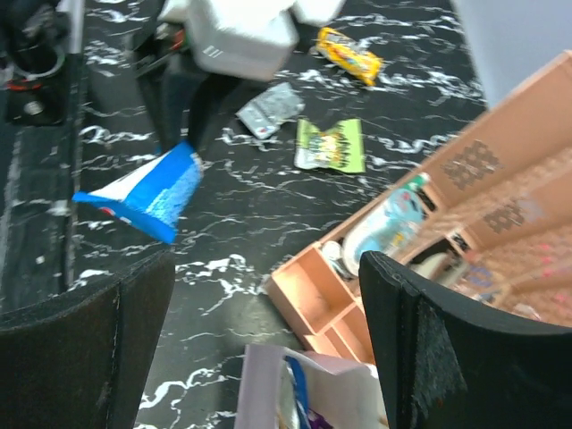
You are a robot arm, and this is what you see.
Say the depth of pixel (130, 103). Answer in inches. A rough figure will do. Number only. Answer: 20
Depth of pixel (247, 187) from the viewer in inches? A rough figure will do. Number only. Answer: 20
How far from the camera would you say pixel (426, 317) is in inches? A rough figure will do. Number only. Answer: 3
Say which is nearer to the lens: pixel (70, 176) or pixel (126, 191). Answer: pixel (126, 191)
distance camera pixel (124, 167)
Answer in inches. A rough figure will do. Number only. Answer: 19
